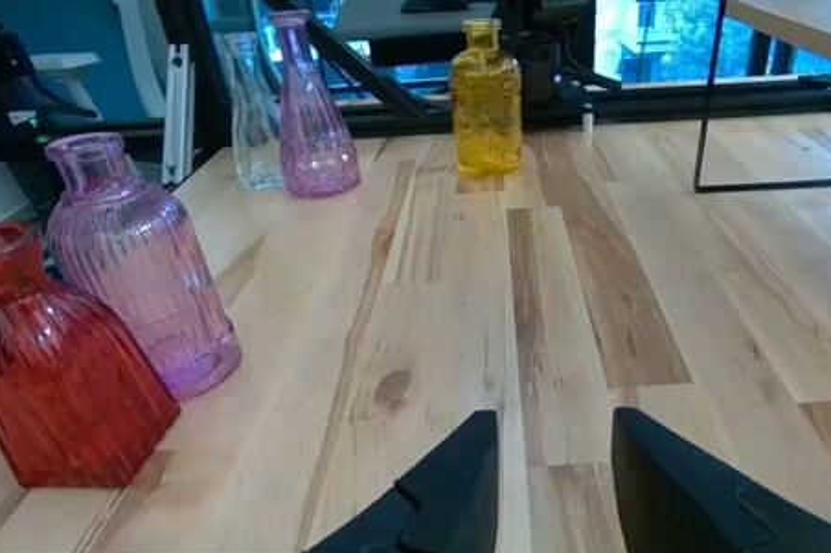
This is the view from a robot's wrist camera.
Would the red vase seen at (78, 406) appear on the right or left if this photo were shown unmirrored? Answer in JSON.
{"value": "left"}

If I widen the canvas only on the side where the ribbed pink vase seen at (124, 241) lies relative to the gripper, do I extend the left or right edge? Answer in JSON.
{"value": "left"}

In normalised coordinates running from -1 at the right edge to +1 at the left edge, is the red vase seen at (78, 406)'s horizontal coordinate negative or positive? Answer in JSON.
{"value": "positive"}

As the camera sees it, are both 'the gripper isn't left of the ribbed pink vase seen at (124, 241)' and 'the ribbed pink vase seen at (124, 241) isn't right of the gripper' true? Answer in JSON.
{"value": "yes"}

